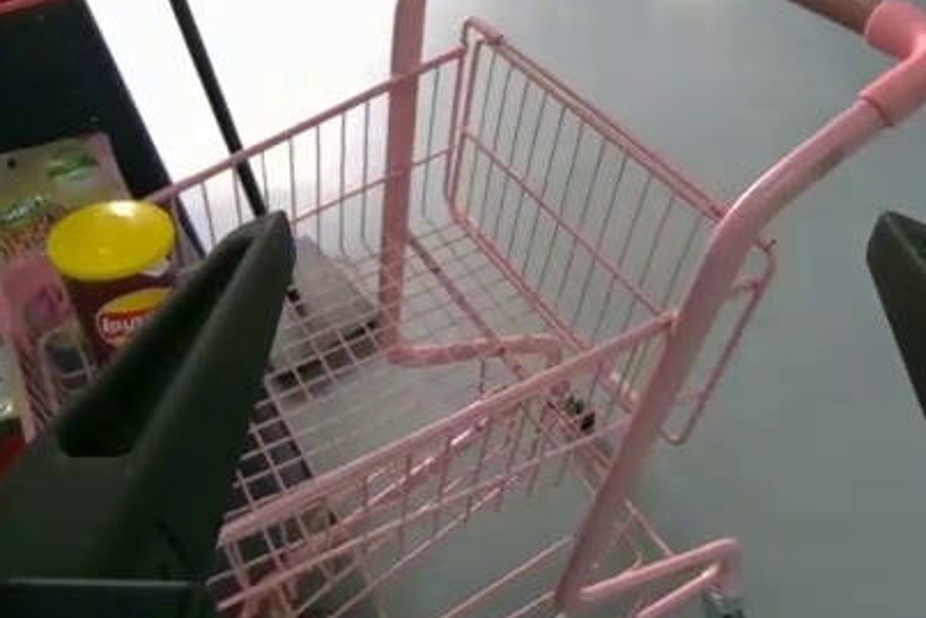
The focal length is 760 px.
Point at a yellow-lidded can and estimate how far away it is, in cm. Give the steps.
Position in the image: (111, 242)
Endpoints: (69, 296), (168, 253)
Span in pixels = √((168 - 69)² + (296 - 253)²) = 108 px
Actual span ≈ 6.1 cm
Depth = focal length × actual span / span in pixels = 760 × 6.1 / 108 = 42.9 cm
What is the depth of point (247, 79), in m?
2.078
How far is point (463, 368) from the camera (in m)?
1.340
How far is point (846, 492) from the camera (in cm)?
120.9
